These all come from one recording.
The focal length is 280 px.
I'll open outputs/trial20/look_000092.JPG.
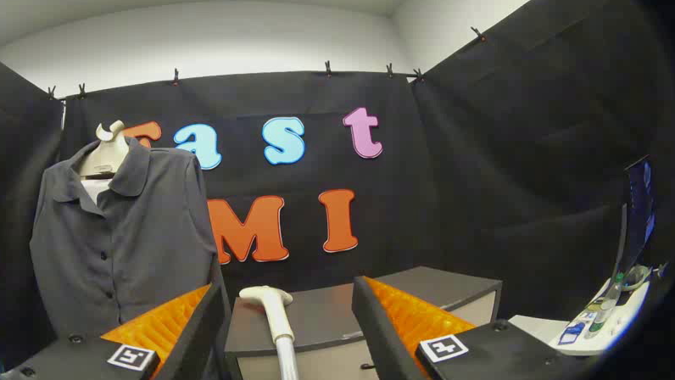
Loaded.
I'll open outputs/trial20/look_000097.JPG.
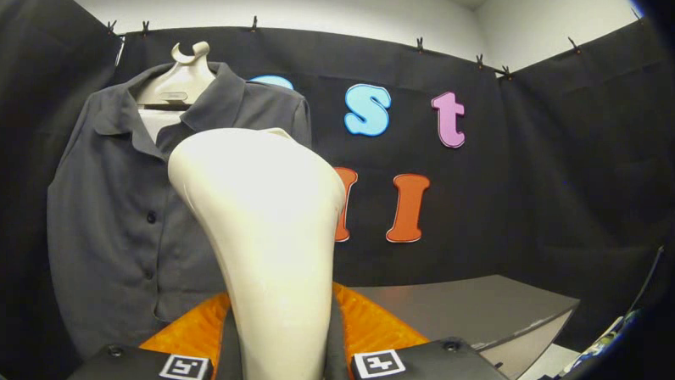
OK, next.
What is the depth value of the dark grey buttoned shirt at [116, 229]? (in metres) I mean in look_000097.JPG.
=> 0.301 meters
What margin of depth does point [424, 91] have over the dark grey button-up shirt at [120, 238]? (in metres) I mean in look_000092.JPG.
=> 1.086 meters
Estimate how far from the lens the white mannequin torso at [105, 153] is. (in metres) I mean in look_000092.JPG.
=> 0.445 meters
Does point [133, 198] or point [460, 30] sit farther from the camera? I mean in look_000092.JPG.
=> Point [460, 30]
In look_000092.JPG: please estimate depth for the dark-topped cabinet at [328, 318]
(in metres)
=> 0.468 meters
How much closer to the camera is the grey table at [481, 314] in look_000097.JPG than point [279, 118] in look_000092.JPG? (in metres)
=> 0.879 meters
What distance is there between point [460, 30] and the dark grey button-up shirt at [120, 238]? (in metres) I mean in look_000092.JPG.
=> 2.377 meters
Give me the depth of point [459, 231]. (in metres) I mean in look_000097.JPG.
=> 1.214 meters
